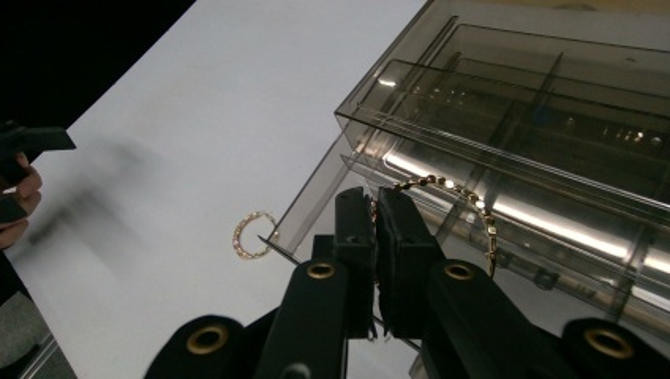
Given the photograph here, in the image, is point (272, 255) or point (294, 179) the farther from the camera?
point (294, 179)

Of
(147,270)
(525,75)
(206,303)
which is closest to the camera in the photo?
(525,75)

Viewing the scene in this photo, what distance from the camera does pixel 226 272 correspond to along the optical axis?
11.67 inches

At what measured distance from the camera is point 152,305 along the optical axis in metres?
0.308

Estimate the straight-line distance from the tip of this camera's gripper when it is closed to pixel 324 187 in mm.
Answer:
91

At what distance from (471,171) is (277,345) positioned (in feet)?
0.445

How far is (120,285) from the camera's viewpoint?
1.091 feet

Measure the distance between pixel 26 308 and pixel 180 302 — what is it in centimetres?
154.5

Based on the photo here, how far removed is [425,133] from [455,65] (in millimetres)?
134

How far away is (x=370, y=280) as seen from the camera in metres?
0.078

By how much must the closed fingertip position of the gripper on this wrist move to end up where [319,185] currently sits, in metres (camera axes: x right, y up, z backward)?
(-0.017, 0.009, -0.085)

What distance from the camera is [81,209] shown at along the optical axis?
1.368ft

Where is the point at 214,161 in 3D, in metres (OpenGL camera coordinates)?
(-0.131, 0.030, -0.373)

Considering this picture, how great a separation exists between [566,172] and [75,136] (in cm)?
61.7

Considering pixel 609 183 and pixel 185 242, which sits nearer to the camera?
pixel 609 183

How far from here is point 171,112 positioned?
1.478 ft

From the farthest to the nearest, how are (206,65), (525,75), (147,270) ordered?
(206,65) > (147,270) > (525,75)

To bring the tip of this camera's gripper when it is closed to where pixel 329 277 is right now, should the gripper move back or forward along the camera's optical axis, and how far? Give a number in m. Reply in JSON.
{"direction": "back", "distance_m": 0.042}

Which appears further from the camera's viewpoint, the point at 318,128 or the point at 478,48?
the point at 318,128

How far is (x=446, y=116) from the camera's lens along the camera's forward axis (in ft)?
0.580

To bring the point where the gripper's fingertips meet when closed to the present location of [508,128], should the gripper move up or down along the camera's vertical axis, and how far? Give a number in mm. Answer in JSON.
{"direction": "up", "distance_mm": 36}

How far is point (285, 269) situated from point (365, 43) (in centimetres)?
25.8

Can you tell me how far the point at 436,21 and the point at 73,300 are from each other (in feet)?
1.376

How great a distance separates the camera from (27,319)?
130.2cm

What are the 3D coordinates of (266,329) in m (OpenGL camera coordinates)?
(-0.013, -0.027, -0.066)

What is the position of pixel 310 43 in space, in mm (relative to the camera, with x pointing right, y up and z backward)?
(-29, 177, -416)

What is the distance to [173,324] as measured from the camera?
0.290 metres
